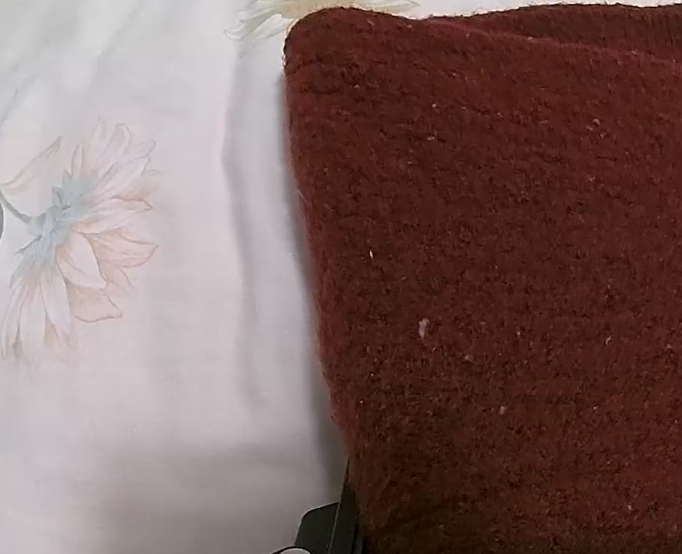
<question>How far would I have to move to get from the dark red knit sweater at 619,264 to point 581,243 in a straight line?</question>
<answer>11 millimeters</answer>
<question>closer to camera: point 29,378 or point 39,119?</question>
<answer>Point 29,378</answer>
<question>So how far away from us is the dark red knit sweater at 619,264 in this picture?</question>
<answer>99 millimeters</answer>
<question>If I'm looking through this camera, how far away is the floral bedsheet at 106,91?</question>
<answer>183 millimeters</answer>
